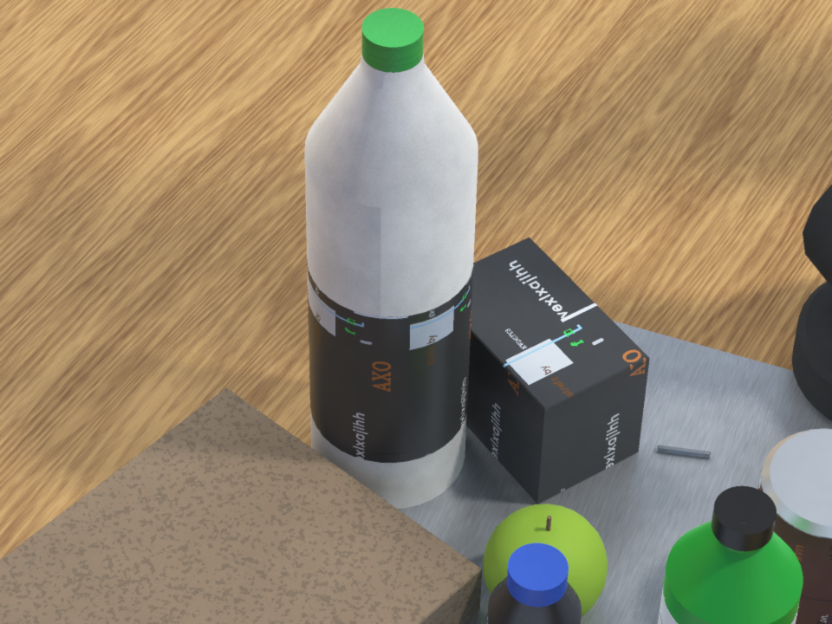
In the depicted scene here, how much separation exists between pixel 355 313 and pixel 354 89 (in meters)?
0.128

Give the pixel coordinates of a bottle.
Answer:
(391, 269)

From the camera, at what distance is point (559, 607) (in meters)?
1.243

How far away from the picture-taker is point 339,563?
1330mm

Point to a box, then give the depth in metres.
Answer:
(549, 373), 1.368 metres

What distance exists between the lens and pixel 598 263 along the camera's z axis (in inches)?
60.78

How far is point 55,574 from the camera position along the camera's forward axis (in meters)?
1.323

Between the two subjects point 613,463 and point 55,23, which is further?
point 55,23

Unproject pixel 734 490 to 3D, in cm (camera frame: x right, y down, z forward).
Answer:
(15.3, 8.6, 120.7)

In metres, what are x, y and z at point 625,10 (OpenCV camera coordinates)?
(0.143, -0.206, 1.716)

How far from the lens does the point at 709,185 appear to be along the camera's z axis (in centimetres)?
159.4

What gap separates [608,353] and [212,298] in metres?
0.269

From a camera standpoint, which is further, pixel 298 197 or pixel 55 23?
pixel 55 23

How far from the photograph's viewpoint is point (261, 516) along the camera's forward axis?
135.2 cm

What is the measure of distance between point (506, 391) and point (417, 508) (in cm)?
8.6

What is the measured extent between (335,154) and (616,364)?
0.227m

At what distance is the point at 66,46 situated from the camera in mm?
1681

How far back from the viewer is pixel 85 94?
5.403 feet

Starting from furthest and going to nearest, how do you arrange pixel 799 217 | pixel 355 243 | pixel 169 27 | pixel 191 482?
pixel 169 27, pixel 799 217, pixel 191 482, pixel 355 243
